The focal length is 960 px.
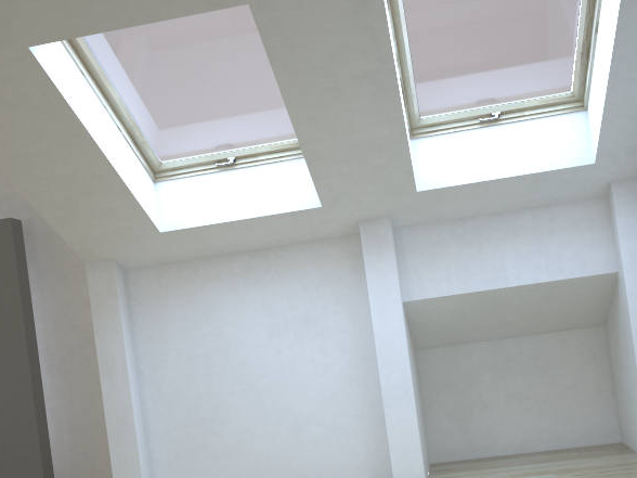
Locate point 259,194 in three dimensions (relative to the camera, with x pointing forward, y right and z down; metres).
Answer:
(6.07, -0.37, -0.27)

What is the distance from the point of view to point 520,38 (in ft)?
17.6

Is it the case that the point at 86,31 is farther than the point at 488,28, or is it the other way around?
the point at 488,28

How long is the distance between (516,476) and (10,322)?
12.8 ft

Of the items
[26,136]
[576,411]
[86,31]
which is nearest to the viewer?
[86,31]

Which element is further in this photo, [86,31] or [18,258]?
[18,258]

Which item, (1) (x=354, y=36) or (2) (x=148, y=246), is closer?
(1) (x=354, y=36)

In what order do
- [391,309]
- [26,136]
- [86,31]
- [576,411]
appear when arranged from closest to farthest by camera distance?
[86,31]
[26,136]
[391,309]
[576,411]

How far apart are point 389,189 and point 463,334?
4.91 feet

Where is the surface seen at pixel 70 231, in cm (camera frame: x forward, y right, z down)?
(604, -155, -5)

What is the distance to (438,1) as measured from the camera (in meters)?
5.05

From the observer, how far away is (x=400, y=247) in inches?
248

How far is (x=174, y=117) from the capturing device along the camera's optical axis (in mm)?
5735

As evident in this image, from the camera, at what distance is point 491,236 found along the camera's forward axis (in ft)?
20.4

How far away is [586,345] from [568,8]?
267cm

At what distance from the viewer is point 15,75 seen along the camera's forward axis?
4687 mm

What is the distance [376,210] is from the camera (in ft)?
20.0

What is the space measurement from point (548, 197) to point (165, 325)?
104 inches

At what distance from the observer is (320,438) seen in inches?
246

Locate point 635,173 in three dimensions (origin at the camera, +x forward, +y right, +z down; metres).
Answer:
(5.94, 1.92, -0.39)

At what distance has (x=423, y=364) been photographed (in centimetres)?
704

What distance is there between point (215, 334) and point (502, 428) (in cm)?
221

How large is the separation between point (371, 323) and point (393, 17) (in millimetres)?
2062
